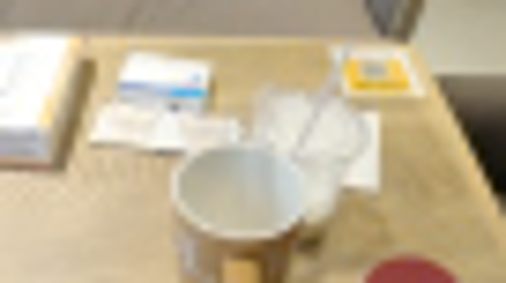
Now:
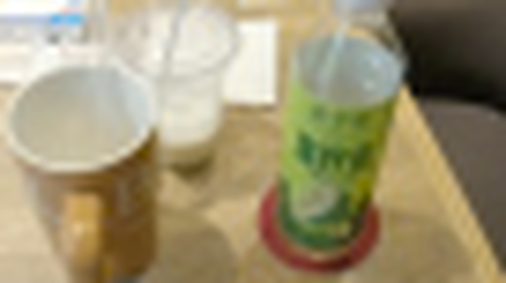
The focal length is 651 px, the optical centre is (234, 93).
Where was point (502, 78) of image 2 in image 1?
out of view
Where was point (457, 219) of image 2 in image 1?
out of view
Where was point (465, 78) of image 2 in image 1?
out of view
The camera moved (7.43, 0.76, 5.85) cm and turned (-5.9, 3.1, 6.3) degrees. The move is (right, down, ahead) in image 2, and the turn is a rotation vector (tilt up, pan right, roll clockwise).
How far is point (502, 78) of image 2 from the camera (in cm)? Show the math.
Match in image 1: out of view, so can't triangulate
Depth by eye ≈ 90.8 cm
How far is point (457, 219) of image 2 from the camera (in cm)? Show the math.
Match in image 1: out of view, so can't triangulate
Depth by eye ≈ 47.1 cm
